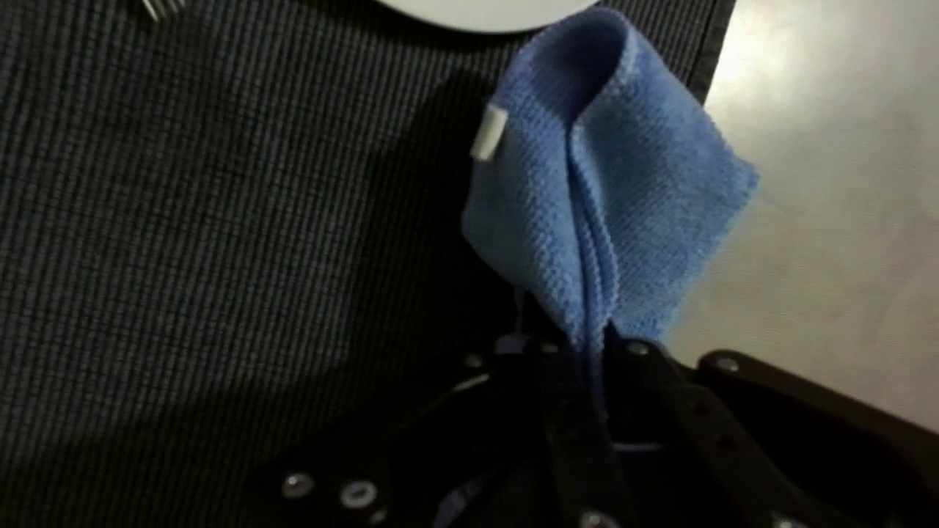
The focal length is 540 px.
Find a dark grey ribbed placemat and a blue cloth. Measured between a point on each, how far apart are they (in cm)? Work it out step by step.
Dark grey ribbed placemat: pixel (243, 272), depth ≈ 16.0 cm
Blue cloth: pixel (611, 189), depth ≈ 14.5 cm
Difference across the image ≈ 10.8 cm
Depth difference = 16.0 - 14.5 = 1.5 cm
Total distance = √(difference across the image² + depth difference²) = √(10.8² + 1.5²) = 10.9 cm
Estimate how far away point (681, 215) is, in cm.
14.9
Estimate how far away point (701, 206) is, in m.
0.150
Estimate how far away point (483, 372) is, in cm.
11.6
